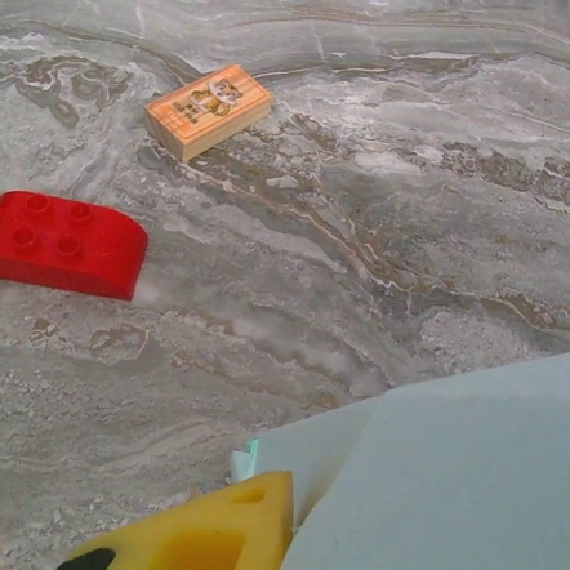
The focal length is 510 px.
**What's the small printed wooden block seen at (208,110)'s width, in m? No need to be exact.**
About 0.03 meters.

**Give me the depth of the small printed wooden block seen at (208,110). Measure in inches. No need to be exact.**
About 10 inches.

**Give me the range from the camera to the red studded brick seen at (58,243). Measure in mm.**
About 192 millimeters.

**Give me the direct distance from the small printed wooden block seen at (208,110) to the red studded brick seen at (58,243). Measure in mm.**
About 104 millimeters.

